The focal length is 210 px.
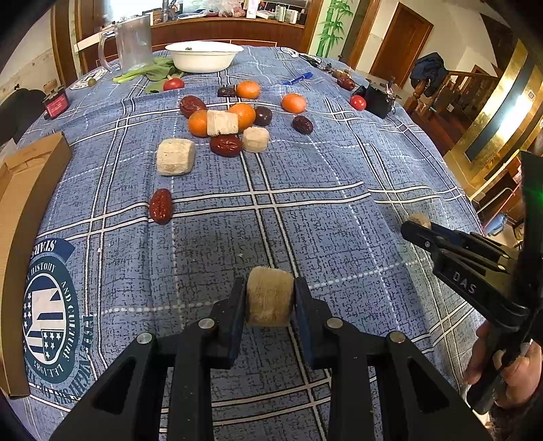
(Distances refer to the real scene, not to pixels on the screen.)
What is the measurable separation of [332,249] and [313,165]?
0.306 feet

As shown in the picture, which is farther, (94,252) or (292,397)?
(94,252)

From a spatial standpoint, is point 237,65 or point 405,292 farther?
point 237,65

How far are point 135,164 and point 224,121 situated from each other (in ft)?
0.330

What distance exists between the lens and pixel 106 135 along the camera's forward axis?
0.188 m

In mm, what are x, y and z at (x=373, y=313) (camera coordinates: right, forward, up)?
(80, 139, -66)

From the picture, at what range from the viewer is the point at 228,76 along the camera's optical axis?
0.296m

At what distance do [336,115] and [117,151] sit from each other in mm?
304

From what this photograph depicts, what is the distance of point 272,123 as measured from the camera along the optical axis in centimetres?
23.7

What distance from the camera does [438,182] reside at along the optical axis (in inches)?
9.58

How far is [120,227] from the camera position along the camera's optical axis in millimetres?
140

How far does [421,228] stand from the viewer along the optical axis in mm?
151

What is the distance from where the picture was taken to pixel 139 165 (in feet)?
0.566

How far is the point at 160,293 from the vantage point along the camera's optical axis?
12.4 cm

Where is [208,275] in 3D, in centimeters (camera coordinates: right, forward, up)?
(-4.3, 13.7, -3.3)

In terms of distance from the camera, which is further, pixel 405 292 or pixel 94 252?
pixel 405 292

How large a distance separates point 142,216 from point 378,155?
267 mm

